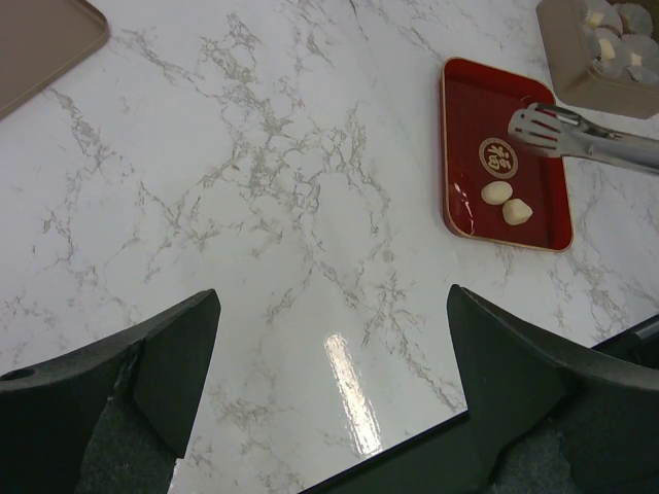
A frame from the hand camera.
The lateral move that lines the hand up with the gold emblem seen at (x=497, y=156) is 20 cm to the right.
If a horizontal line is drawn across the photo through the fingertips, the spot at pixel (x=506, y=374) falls below it.
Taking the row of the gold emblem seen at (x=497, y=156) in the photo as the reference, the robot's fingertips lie below it.
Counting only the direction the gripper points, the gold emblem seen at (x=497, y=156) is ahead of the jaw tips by 32 cm.
